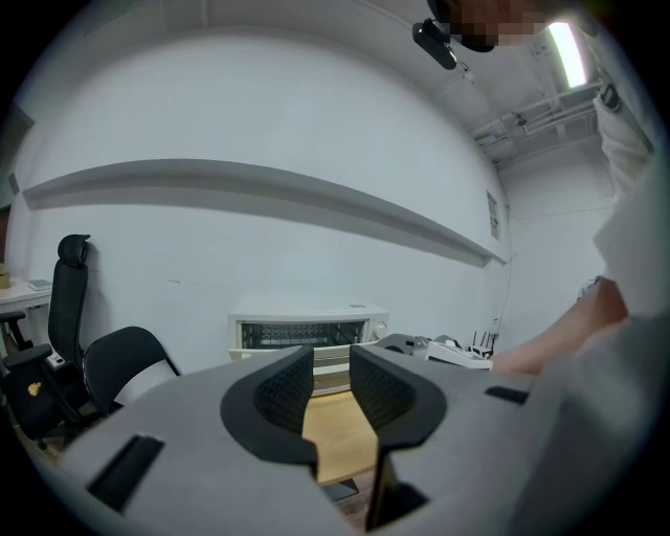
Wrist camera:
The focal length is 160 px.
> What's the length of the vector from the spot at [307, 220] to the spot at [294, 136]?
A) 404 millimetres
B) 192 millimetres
A
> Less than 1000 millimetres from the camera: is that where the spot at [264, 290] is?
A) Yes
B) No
A
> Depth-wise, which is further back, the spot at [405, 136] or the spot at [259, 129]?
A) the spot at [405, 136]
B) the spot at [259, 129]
A
